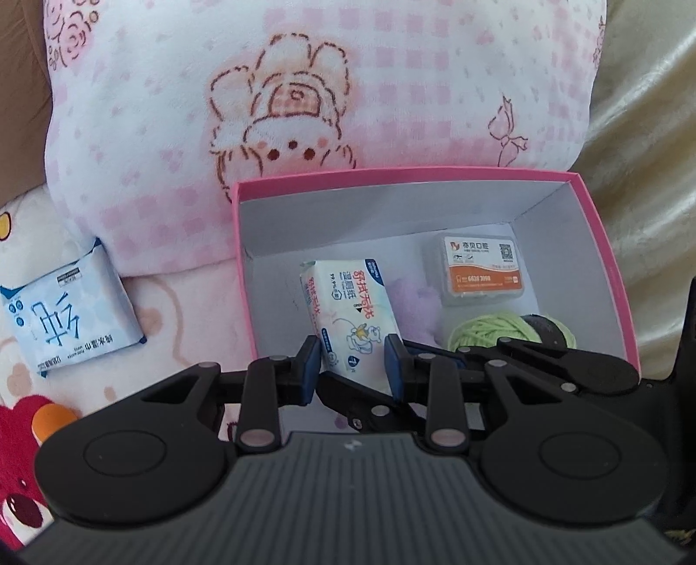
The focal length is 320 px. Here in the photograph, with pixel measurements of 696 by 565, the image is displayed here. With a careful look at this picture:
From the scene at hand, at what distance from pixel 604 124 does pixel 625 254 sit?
249mm

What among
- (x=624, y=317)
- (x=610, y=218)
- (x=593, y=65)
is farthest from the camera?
(x=610, y=218)

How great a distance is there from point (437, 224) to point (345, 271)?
14.0 centimetres

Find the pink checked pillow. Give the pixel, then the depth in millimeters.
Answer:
[305, 87], 180 millimeters

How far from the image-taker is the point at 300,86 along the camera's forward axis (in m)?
0.18

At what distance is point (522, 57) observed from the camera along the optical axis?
224mm

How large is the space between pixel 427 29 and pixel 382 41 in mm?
40

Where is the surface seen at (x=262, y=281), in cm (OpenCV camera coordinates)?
(-6.8, 1.0, 24.2)

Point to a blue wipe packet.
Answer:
(65,313)

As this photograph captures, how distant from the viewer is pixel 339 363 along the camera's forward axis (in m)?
0.15

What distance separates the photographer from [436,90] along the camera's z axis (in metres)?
0.22

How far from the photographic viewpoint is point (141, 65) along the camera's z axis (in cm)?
13.2

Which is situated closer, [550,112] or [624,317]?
[624,317]

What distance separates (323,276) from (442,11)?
0.21 meters

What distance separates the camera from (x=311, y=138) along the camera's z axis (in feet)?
0.65

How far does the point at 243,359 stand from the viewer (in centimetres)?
22.1

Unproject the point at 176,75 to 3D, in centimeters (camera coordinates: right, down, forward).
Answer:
(-10.1, -11.2, 14.4)

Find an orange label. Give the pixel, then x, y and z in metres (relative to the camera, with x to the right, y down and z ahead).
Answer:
[481, 272], at (0.109, 0.003, 0.255)

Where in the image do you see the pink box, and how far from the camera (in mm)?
(609, 278), 215 mm

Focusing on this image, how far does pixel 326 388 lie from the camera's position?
0.14m

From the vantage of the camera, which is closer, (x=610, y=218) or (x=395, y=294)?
(x=395, y=294)
